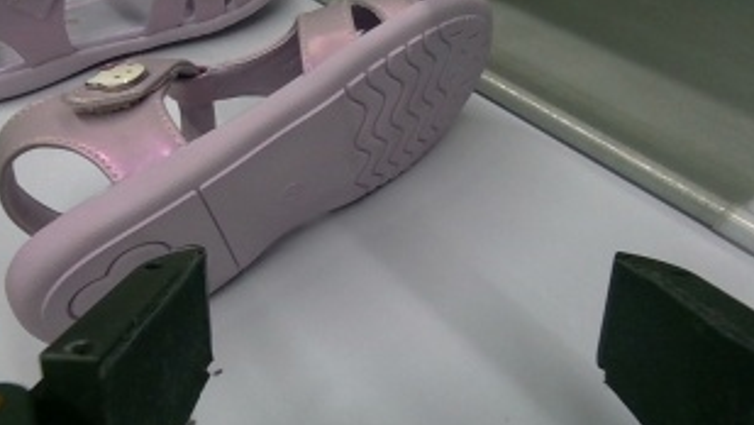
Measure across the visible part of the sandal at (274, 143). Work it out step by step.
Actual span ~ 16.6 cm
Edge pixels: (18, 221), (476, 82)
Apparent span = sqrt((476 - 18)**2 + (221 - 82)**2) = 479 px
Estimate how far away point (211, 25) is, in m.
0.282
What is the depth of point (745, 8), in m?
0.284
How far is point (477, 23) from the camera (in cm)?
17.5
